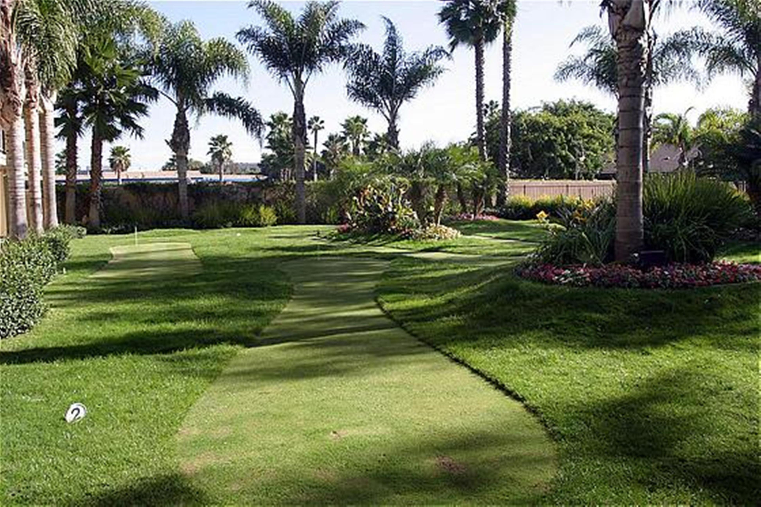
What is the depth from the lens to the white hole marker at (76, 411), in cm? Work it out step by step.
Edge pixels: (65, 413), (86, 413)
Actual size across the view ≈ 16.4 cm
Size in pixels = 86 - 65 = 21 px
Focal length ≈ 690 px
Depth = focal length × actual size / size in pixels = 690 × 16.4 / 21 = 538.9 cm
